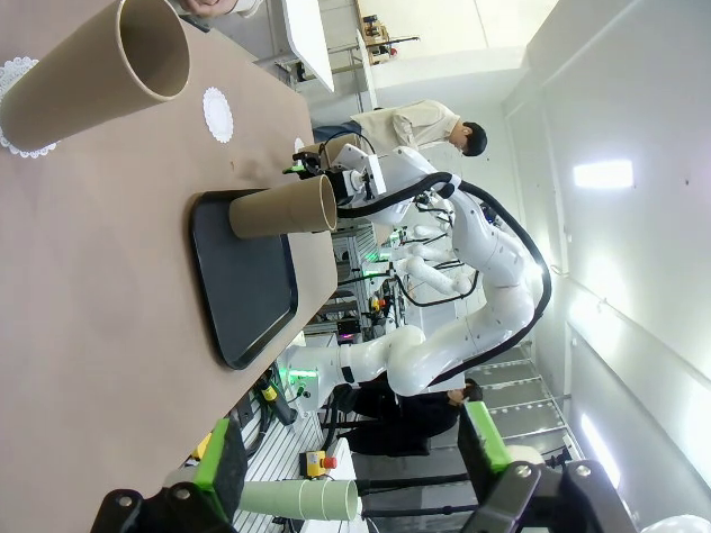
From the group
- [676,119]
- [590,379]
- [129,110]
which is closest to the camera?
[129,110]

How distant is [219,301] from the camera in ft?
1.855

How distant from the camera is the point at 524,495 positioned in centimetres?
7.8

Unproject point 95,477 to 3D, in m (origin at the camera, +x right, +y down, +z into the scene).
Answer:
(-0.238, 0.191, 0.282)

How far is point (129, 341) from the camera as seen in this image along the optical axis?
37.4cm

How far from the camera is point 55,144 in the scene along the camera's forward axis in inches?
11.49

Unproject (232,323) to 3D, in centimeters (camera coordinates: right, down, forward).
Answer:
(-18.6, 8.5, 59.3)

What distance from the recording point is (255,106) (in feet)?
2.549

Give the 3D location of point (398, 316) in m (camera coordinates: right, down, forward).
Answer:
(0.317, 0.366, 2.966)

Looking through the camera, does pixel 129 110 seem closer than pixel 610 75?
Yes

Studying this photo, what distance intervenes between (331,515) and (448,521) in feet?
9.844

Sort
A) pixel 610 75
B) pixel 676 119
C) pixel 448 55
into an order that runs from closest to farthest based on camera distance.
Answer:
1. pixel 676 119
2. pixel 610 75
3. pixel 448 55

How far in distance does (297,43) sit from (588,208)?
3.071 m

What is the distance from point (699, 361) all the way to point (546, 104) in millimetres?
2996

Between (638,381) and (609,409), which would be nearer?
(638,381)

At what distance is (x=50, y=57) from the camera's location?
0.655 feet

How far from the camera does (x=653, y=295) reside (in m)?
2.336

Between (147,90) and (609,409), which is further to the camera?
(609,409)

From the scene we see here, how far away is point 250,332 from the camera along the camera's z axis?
0.647 m

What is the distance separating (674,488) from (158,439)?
3.177 metres

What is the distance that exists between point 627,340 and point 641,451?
92.9 centimetres

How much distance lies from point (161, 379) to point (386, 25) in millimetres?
4773

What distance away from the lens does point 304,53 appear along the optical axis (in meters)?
1.249
